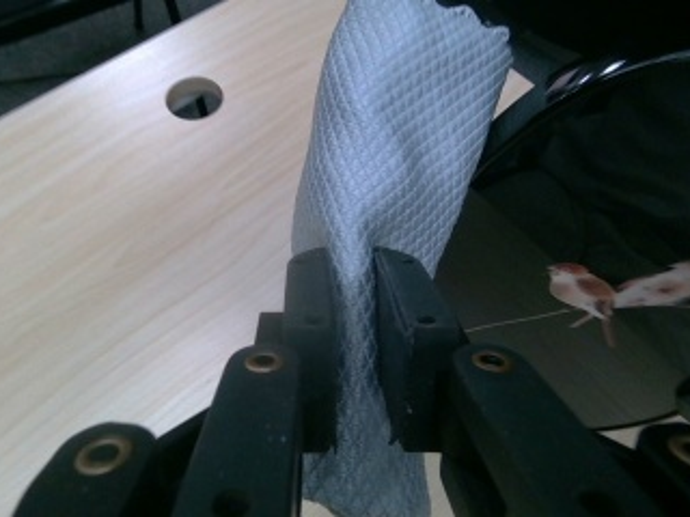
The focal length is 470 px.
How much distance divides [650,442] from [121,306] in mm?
321

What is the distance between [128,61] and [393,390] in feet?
1.412

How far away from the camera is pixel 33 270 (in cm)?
31.7

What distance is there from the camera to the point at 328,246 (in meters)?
0.105

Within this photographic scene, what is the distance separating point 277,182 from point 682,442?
338 mm

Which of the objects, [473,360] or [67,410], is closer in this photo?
[473,360]

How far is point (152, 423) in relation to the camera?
11.39 inches

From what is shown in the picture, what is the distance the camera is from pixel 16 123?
36.4 cm

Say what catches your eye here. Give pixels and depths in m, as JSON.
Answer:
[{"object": "cloth", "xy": [399, 119], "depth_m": 0.121}]

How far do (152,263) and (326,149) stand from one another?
0.257 meters

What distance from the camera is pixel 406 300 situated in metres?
0.082

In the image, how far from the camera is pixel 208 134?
38.3 cm

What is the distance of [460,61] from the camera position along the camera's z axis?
0.421ft

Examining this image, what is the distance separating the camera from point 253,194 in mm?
365

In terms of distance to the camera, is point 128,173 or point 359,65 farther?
point 128,173

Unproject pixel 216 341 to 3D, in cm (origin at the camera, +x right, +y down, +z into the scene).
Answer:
(-8.8, 5.7, 31.5)

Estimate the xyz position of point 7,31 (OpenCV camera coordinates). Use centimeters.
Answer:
(-58.5, -39.5, 76.0)

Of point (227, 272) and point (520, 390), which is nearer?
point (520, 390)
